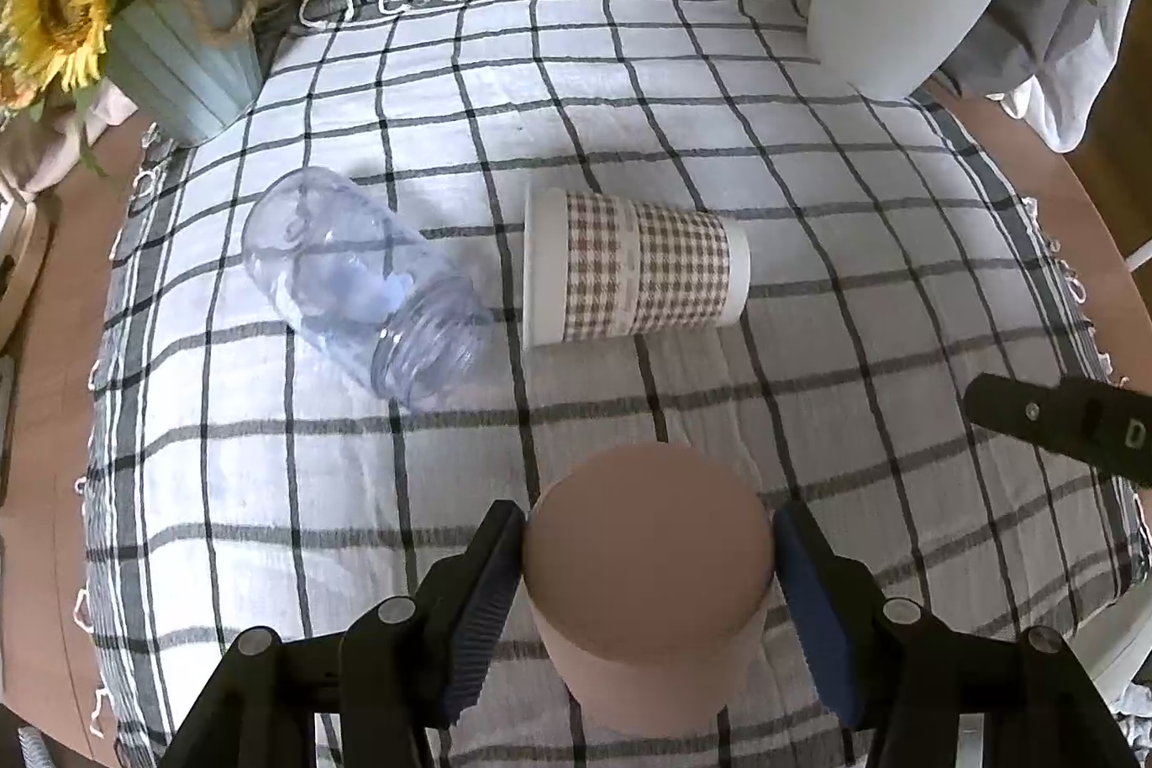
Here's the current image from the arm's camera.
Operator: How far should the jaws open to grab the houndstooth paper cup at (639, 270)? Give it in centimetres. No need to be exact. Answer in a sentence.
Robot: The physical width of the houndstooth paper cup at (639, 270) comes out to 6cm.
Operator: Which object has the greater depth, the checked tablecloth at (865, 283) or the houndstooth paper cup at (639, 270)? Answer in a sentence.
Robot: As for the checked tablecloth at (865, 283) and the houndstooth paper cup at (639, 270), the farther away is the checked tablecloth.
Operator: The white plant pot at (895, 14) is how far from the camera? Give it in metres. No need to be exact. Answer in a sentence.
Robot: The white plant pot at (895, 14) has a depth from the camera of 0.27m.
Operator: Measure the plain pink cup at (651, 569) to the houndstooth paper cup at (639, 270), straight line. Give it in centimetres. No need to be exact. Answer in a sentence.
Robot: The plain pink cup at (651, 569) and the houndstooth paper cup at (639, 270) sit about 13cm from each other.
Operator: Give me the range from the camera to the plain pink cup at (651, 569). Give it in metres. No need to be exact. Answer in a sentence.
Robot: Along the camera's viewing axis, the plain pink cup at (651, 569) is 0.10m out.
